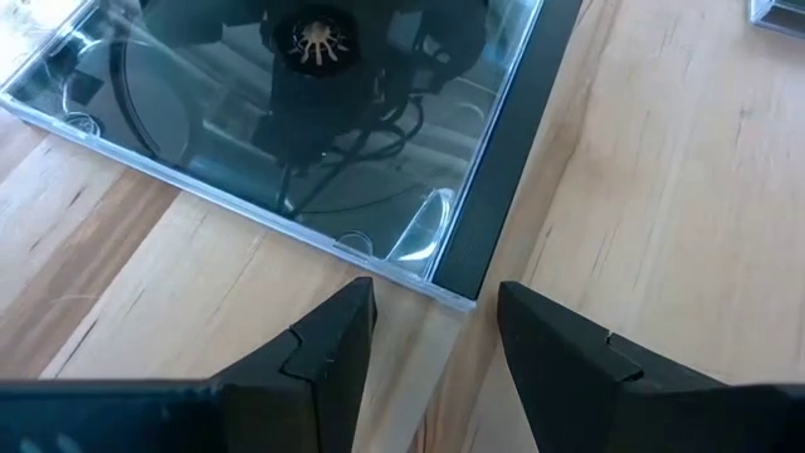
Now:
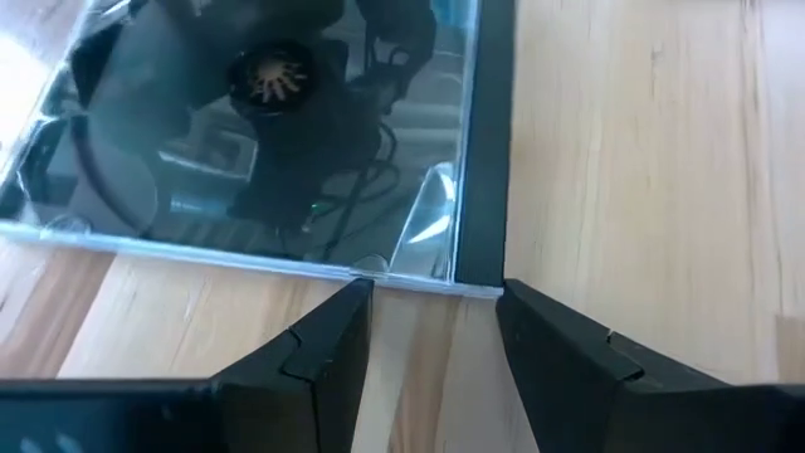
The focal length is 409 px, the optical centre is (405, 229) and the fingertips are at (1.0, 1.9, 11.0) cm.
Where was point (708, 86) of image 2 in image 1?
[789, 149]
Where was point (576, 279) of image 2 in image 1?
[630, 303]
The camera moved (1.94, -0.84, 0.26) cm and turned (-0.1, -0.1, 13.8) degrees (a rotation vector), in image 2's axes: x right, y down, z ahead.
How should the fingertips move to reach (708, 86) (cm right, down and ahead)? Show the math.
Match in image 1: (789, 149)
Lens distortion: small
With the camera's turn undone = (789, 149) rotated by (0.1, 0.1, -13.8) degrees = (760, 59)
Disparity in x = 760 − 708 = 52 px
Pixels from centre = 760 − 405 = 355 px
Depth = (focal length × move right − pixels from centre × move ahead) ÷ disparity = (409 × 1.94 − 355 × 0.26) ÷ 52 = (793.46 − 92.3) ÷ 52 = 701.16 ÷ 52 = 13.5 cm
Right of the camera ≈ 10.2 cm
Down from the camera ≈ -4.8 cm
Offset = (right, down, depth) − fingertips = (10.2, -4.8, 13.5) − (1.0, 1.9, 11.0) = (9.2, -6.7, 2.5) cm
If I closed now, would that point be between the fingertips? no
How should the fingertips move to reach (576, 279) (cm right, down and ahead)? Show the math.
Match in image 1: (630, 303)
Lens distortion: small
With the camera's turn undone = (630, 303) rotated by (0.1, 0.1, -13.8) degrees = (642, 246)
Disparity in x = 642 − 576 = 66 px
Pixels from centre = 642 − 405 = 237 px
Depth = (focal length × move right − pixels from centre × move ahead) ÷ disparity = (409 × 1.94 − 237 × 0.26) ÷ 66 = (793.46 − 61.62) ÷ 66 = 731.84 ÷ 66 = 11.1 cm
Right of the camera = (x − centre x) × depth ÷ focal length = (576 − 405) × 11.1 ÷ 409 = 4.6 cm
Down from the camera = (y − centre y) × depth ÷ focal length = (279 − 229) × 11.1 ÷ 409 = 1.4 cm
Offset = (right, down, depth) − fingertips = (4.6, 1.4, 11.1) − (1.0, 1.9, 11.0) = (3.6, -0.5, 0.1) cm
If I closed now, would that point be between the fingertips? maybe
